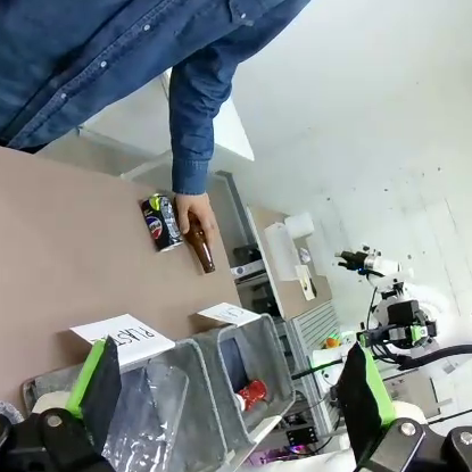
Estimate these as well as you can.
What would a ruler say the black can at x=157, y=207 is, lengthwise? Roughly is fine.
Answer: 11 centimetres
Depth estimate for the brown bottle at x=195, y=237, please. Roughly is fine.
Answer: 93 centimetres
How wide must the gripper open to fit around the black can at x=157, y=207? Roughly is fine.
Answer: 6 centimetres
